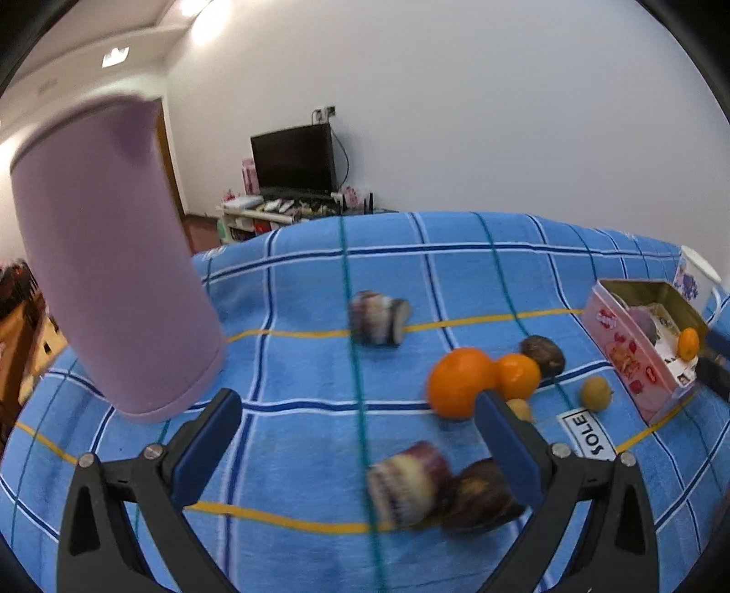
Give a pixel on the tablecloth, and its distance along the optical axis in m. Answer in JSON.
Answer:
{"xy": [297, 379], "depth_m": 0.196}

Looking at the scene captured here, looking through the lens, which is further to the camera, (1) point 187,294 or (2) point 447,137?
(2) point 447,137

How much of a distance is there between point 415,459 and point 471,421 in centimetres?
6.5

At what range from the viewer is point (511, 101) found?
0.826 metres

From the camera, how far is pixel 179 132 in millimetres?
2559

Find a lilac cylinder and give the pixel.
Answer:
(114, 256)

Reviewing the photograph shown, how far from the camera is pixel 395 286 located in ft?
0.842

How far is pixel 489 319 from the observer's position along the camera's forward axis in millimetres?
238

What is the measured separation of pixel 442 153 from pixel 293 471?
1445 mm

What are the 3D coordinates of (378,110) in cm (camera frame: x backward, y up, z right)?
(-123.1, 110.3, 11.5)

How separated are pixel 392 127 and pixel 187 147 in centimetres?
292.9

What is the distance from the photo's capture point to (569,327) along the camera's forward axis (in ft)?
0.724

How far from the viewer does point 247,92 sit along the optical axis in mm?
1636

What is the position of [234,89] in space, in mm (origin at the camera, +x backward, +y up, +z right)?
(-1686, 1953, -1077)

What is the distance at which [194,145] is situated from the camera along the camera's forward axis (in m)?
2.508

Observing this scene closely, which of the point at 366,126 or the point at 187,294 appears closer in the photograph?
the point at 187,294

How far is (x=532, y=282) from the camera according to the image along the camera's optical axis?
258mm

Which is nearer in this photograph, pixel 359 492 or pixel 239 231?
pixel 359 492

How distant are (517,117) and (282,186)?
5.060 ft
